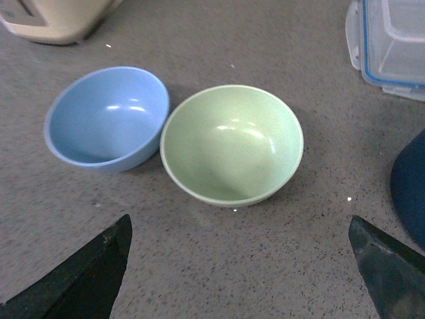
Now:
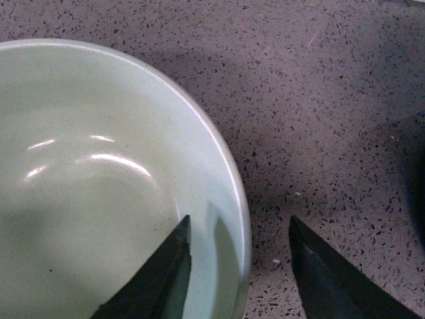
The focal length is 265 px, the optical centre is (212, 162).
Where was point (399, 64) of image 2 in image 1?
[389, 122]
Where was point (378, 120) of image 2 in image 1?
[374, 144]
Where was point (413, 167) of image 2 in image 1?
[390, 168]
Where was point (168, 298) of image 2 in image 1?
on the gripper
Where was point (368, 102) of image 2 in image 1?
[369, 136]
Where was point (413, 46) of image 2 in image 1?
[398, 116]
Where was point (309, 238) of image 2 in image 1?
on the gripper
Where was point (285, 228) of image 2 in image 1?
[317, 181]
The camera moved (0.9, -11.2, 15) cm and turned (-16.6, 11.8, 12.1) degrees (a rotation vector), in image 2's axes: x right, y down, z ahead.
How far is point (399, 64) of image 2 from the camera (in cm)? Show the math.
Same point in image 1: (389, 122)
Lens distortion: small
Without the rotation = (389, 122) rotated by (16.6, -11.8, -12.1) degrees = (313, 15)
Disparity in x = 313 - 399 = -86 px
Pixels from centre = 313 - 212 = 101 px
Depth = (focal length * move right - pixels from centre * move ahead) / disparity = (265 * 0.9 - 101 * 15) / (-86) = (238.5 - 1515) / (-86) = -1276.5 / (-86) = 14.8 cm
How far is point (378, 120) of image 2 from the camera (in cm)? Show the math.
Same point in image 1: (374, 144)
Lens distortion: small
Without the rotation = (374, 144) rotated by (16.6, -11.8, -12.1) degrees = (301, 41)
Disparity in y = 41 - 120 = -79 px
Pixels from centre = 41 - 162 = -121 px
Depth = (focal length * move down - pixels from centre * move ahead) / disparity = (265 * (-11.2) - (-121) * 15) / (-79) = (-2968 - (-1815)) / (-79) = -1153 / (-79) = 14.6 cm
